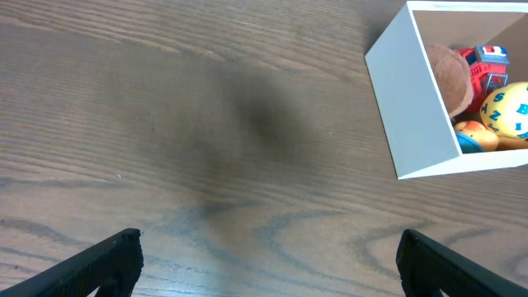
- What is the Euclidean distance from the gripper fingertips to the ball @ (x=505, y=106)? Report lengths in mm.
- 339 mm
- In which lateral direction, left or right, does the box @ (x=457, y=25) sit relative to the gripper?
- right
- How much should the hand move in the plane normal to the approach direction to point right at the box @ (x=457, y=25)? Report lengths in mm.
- right 248 mm, then up 65 mm
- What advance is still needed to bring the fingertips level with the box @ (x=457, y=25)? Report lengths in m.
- 0.311 m
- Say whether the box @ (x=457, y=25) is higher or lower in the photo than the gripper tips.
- higher
